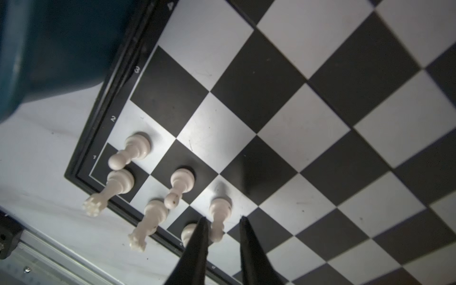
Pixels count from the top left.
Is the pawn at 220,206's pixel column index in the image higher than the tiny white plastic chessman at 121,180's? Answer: Yes.
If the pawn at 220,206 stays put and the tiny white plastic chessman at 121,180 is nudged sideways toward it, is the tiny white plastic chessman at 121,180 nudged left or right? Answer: Right.
